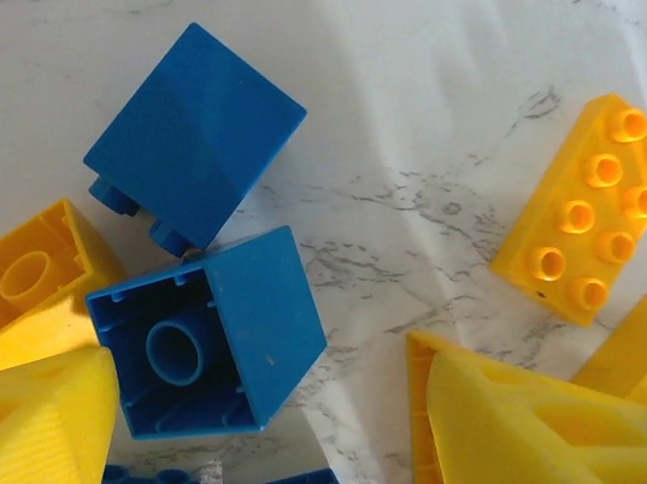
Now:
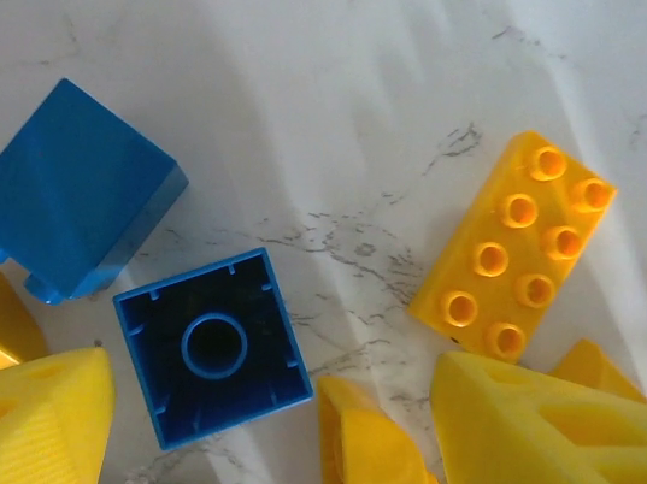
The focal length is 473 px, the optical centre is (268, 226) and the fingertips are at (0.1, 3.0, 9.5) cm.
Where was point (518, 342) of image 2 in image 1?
[602, 295]
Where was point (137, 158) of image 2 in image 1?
[270, 106]
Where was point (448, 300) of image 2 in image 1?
[540, 255]
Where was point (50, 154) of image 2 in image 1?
[182, 100]
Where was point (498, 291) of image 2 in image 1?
[582, 248]
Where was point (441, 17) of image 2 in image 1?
out of view
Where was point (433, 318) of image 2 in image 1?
[520, 273]
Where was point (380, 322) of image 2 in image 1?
[465, 278]
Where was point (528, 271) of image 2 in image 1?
[610, 228]
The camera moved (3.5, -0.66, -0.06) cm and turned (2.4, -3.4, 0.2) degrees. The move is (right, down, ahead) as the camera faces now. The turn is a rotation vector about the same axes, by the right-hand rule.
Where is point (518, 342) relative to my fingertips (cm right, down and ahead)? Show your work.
Match in image 1: (602, 295)
Lens distortion: small
With the camera's turn undone = (602, 295) rotated by (-2.4, 3.4, -0.2) degrees = (649, 318)
Disparity in x = 649 - 518 = 131 px
Pixels from centre = 649 - 268 = 381 px
Depth = (focal length * move right - pixels from centre * move ahead) / disparity = (473 * 3.5 - 381 * (-0.06)) / 131 = (1655.5 - (-22.86)) / 131 = 1678.36 / 131 = 12.8 cm
Right of the camera = (x - centre x) * depth / focal length = (518 - 268) * 12.8 / 473 = 6.8 cm
Down from the camera = (y - centre y) * depth / focal length = (342 - 226) * 12.8 / 473 = 3.1 cm
From the fingertips = (right, down, depth) - fingertips = (6.8, 3.1, 12.8) - (0.1, 3.0, 9.5) = (6.7, 0.1, 3.3) cm
Between the fingers? no
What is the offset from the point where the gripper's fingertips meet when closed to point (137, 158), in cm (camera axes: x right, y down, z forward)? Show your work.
Match in image 1: (270, 106)
Lens distortion: small
With the camera's turn undone = (270, 106) rotated by (-2.4, 3.4, -0.2) degrees = (298, 127)
Disparity in x = 298 - 137 = 161 px
Pixels from centre = 298 - 268 = 30 px
Depth = (focal length * move right - pixels from centre * move ahead) / disparity = (473 * 3.5 - 30 * (-0.06)) / 161 = (1655.5 - (-1.8)) / 161 = 1657.3 / 161 = 10.3 cm
Right of the camera = (x - centre x) * depth / focal length = (137 - 268) * 10.3 / 473 = -2.9 cm
Down from the camera = (y - centre y) * depth / focal length = (158 - 226) * 10.3 / 473 = -1.5 cm
From the fingertips = (right, down, depth) - fingertips = (-2.9, -1.5, 10.3) - (0.1, 3.0, 9.5) = (-3.0, -4.5, 0.8) cm
Between the fingers? no
